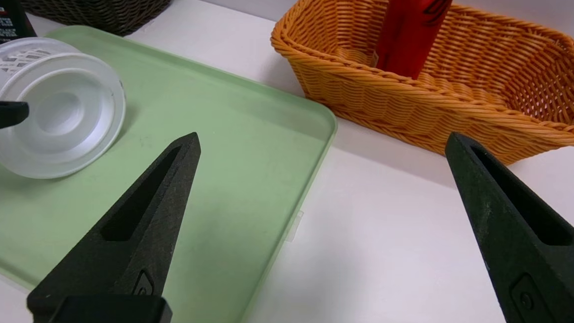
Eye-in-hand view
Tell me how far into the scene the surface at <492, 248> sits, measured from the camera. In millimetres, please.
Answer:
86 millimetres
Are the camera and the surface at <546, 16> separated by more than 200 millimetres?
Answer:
yes
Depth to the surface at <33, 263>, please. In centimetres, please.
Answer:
23.6 centimetres
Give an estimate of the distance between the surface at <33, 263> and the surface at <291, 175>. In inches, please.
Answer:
8.2 inches
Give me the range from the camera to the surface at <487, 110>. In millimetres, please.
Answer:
246 millimetres
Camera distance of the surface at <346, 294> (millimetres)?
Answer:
235 millimetres
